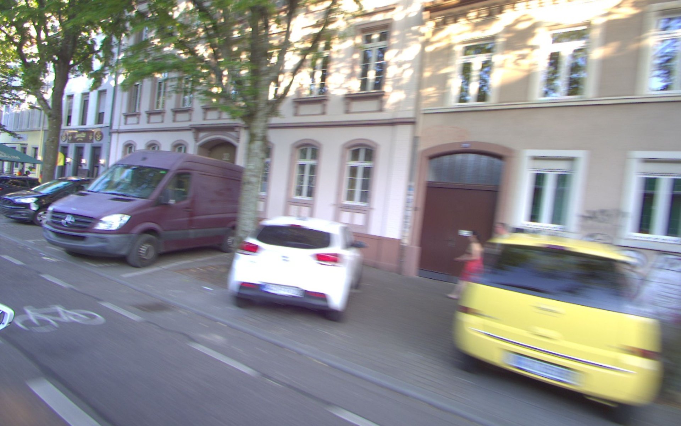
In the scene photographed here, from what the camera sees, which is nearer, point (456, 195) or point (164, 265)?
point (164, 265)

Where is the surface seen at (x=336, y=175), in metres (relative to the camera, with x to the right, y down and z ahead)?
(-0.18, -1.55, 11.90)

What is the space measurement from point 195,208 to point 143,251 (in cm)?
175

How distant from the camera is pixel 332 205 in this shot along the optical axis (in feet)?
39.0

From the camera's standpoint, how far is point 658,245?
24.8 ft

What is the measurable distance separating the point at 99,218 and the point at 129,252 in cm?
83

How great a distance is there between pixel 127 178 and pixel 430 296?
23.8 ft

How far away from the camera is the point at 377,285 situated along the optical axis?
841cm

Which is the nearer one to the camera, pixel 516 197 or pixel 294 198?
pixel 516 197

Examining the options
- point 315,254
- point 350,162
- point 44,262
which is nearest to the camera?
point 315,254

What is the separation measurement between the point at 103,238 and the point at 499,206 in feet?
29.8

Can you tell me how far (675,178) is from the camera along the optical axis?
764cm

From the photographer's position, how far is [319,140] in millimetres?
12336

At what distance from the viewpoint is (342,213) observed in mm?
11737

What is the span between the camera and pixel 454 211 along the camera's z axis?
10000 mm

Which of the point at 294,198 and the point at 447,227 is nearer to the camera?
the point at 447,227

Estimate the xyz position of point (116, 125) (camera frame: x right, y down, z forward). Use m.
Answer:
(-12.55, -5.17, 19.47)

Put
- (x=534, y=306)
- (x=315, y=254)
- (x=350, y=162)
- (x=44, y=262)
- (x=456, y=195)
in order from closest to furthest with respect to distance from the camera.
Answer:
(x=534, y=306) < (x=315, y=254) < (x=44, y=262) < (x=456, y=195) < (x=350, y=162)

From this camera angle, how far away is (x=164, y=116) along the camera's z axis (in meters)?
17.2

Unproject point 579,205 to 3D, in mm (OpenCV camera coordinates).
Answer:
(5657, -392, 8343)

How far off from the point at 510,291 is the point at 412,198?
23.3ft

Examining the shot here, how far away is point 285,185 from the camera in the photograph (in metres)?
13.1

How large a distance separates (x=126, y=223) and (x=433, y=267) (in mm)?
7785
